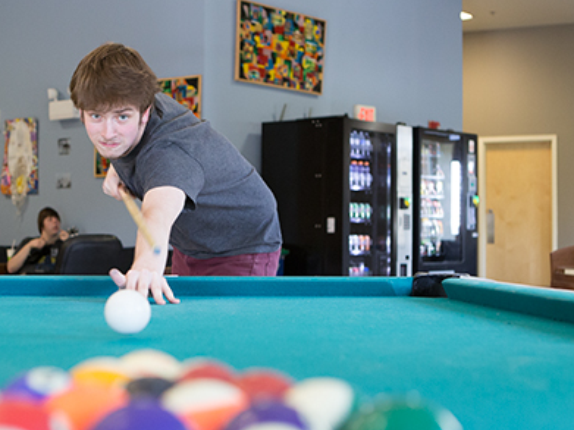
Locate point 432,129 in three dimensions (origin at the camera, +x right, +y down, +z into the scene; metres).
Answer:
(1.30, -0.76, 7.25)

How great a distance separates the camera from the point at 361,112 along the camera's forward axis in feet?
23.9

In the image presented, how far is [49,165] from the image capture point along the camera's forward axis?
6.91 m

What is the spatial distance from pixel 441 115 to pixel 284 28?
228 cm

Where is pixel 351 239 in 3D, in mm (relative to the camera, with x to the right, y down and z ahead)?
(505, 196, 6333)

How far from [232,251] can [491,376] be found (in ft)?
6.48

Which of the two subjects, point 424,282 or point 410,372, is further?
point 424,282

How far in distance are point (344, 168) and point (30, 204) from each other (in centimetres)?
295

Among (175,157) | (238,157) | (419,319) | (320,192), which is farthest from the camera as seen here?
(320,192)

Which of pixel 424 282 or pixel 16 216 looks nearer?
pixel 424 282

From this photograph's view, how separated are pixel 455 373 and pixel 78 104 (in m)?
1.52

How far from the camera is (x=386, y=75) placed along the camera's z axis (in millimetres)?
7625

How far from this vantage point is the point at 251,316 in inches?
73.8

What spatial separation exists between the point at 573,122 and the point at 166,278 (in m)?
8.25

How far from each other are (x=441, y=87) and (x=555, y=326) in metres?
6.68

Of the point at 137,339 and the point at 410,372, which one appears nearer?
the point at 410,372

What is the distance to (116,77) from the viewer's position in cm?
222

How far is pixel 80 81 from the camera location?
7.47 feet

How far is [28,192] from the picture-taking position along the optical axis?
708cm

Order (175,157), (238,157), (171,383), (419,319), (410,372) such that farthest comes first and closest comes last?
(238,157) → (175,157) → (419,319) → (410,372) → (171,383)

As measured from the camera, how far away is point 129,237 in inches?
252

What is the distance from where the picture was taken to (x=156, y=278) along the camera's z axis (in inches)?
76.8

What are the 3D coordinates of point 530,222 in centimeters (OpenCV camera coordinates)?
(303, 9, 1018)
